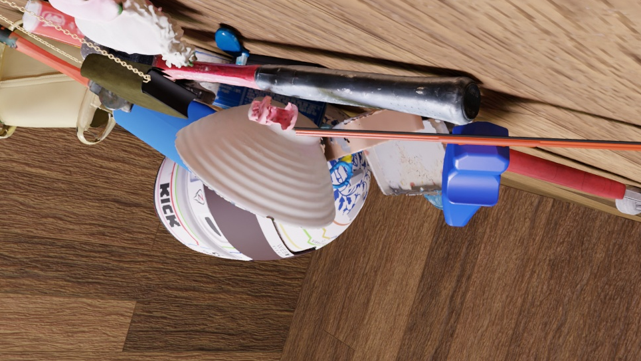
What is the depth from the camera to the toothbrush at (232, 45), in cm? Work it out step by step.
Edge pixels: (216, 29), (248, 58)
Actual span across the view ≈ 3.6 cm
Apparent span = √((248 − 216)² + (58 − 29)²) = 43 px
Focal length ≈ 610 px
Depth = focal length × actual span / apparent span = 610 × 3.6 / 43 = 51.1 cm
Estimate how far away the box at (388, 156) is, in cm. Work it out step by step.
Edge pixels: (326, 149), (444, 149)
Actual span across the view ≈ 12.4 cm
Apparent span = 444 − 326 = 118 px
Depth = focal length × actual span / apparent span = 610 × 12.4 / 118 = 64.1 cm
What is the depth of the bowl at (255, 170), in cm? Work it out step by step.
Edge pixels: (183, 162), (328, 162)
Actual span across the view ≈ 14.1 cm
Apparent span = 328 − 183 = 145 px
Depth = focal length × actual span / apparent span = 610 × 14.1 / 145 = 59.3 cm
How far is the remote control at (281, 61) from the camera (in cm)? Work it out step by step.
Edge pixels: (236, 63), (325, 66)
Actual span across the view ≈ 8.2 cm
Apparent span = √((325 − 236)² + (66 − 63)²) = 89 px
Depth = focal length × actual span / apparent span = 610 × 8.2 / 89 = 56.2 cm
